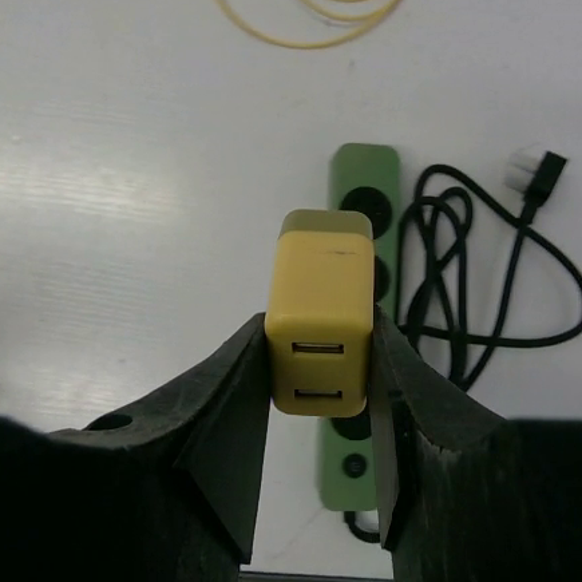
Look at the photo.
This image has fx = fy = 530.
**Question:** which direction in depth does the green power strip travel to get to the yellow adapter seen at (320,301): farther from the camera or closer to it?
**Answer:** closer

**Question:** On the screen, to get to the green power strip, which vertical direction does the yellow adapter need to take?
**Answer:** up

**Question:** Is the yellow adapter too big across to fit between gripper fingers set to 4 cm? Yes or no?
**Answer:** no

